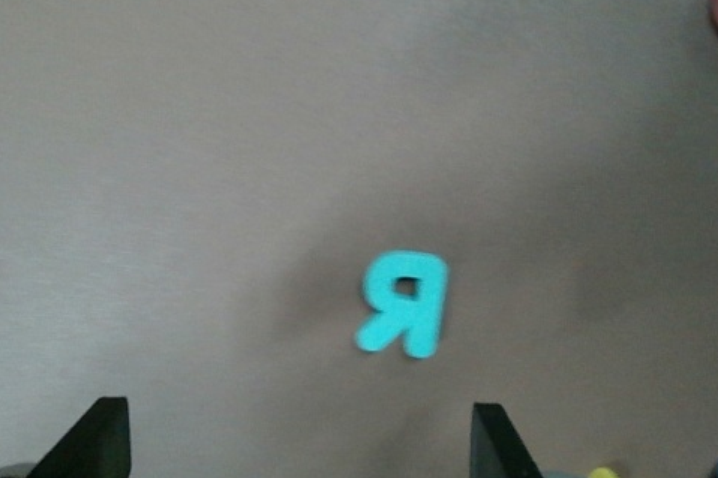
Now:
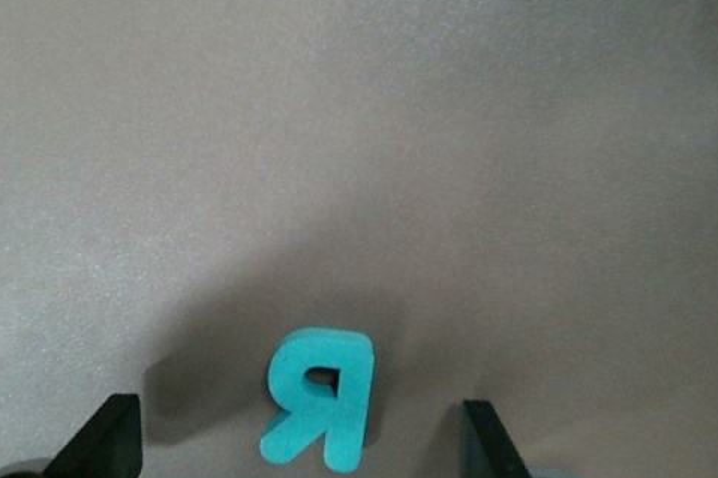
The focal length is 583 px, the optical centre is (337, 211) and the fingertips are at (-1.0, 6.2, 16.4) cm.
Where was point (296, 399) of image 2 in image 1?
[385, 302]
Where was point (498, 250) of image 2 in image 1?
[539, 191]
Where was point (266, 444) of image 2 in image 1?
[359, 336]
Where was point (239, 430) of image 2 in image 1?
[339, 325]
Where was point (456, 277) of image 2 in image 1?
[508, 212]
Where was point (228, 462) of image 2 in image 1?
[331, 350]
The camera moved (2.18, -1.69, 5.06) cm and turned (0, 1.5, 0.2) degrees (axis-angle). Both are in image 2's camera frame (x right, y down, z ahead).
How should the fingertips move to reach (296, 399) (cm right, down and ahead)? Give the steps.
Same point in image 1: (385, 302)
Lens distortion: small
Corrected for the turn = (385, 302) rotated by (0, -1.5, -0.2) degrees = (370, 302)
Parallax in y = 302 − 399 = -97 px
Pixels from centre = 302 − 211 = 91 px
Depth = (focal length × move down − pixels from centre × move ahead) / parallax = (583 × (-1.69) − 91 × 5.06) / (-97) = (-985.27 − 460.46) / (-97) = -1445.73 / (-97) = 14.9 cm
Right of the camera = (x − centre x) × depth / focal length = (296 − 337) × 14.9 / 583 = -1.0 cm
Down from the camera = (y − centre y) × depth / focal length = (399 − 211) × 14.9 / 583 = 4.8 cm
From the fingertips = (right, down, depth) − fingertips = (-1.0, 4.8, 14.9) − (-1.0, 6.2, 16.4) = (0.0, -1.4, -1.5) cm
Would closing now pinch that exact spot? maybe
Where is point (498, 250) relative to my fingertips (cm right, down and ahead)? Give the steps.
Same point in image 1: (539, 191)
Lens distortion: small
Corrected for the turn = (539, 191) rotated by (0, -1.5, -0.2) degrees = (522, 191)
Parallax in y = 191 − 250 = -59 px
Pixels from centre = 191 − 211 = -20 px
Depth = (focal length × move down − pixels from centre × move ahead) / parallax = (583 × (-1.69) − (-20) × 5.06) / (-59) = (-985.27 − (-101.2)) / (-59) = -884.07 / (-59) = 15.0 cm
Right of the camera = (x − centre x) × depth / focal length = (498 − 337) × 15.0 / 583 = 4.1 cm
Down from the camera = (y − centre y) × depth / focal length = (250 − 211) × 15.0 / 583 = 1.0 cm
From the fingertips = (right, down, depth) − fingertips = (4.1, 1.0, 15.0) − (-1.0, 6.2, 16.4) = (5.1, -5.2, -1.4) cm
Would closing now pinch that exact spot? no
